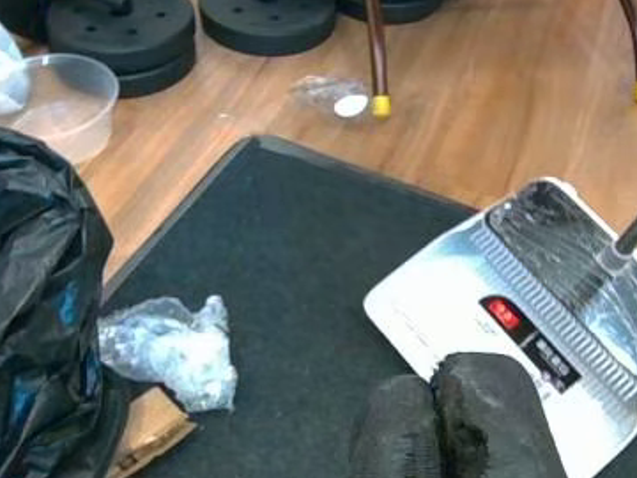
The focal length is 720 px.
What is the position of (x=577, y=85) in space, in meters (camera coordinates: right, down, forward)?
(0.398, -0.235, 1.083)

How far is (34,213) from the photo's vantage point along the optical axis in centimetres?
57.5

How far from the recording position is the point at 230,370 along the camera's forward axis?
67.0cm

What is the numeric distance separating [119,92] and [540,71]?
0.618 m

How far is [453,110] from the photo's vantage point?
1029 millimetres

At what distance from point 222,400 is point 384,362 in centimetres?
16.7

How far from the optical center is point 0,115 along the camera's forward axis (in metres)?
0.964

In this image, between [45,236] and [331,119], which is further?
[331,119]

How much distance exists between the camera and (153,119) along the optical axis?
99.4cm

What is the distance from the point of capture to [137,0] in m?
1.061

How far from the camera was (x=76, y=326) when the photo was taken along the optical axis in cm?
58.3

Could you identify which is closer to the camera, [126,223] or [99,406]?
[99,406]

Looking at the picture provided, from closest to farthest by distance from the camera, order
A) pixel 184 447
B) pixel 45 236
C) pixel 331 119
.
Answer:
pixel 45 236 < pixel 184 447 < pixel 331 119

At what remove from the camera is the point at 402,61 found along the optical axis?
1.103 meters

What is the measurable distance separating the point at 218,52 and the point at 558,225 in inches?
23.41

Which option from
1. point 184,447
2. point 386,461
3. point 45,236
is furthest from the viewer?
point 184,447

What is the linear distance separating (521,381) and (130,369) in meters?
0.620

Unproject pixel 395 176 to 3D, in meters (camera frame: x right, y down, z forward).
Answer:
(0.101, -0.081, 0.934)

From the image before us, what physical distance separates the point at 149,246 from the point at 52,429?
28.6 centimetres

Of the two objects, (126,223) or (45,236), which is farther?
(126,223)

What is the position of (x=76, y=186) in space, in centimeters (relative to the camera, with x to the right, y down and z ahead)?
(-19.4, -4.2, 61.5)

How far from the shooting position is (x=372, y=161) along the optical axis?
37.41 inches

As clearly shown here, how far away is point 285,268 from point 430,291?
6.55 inches
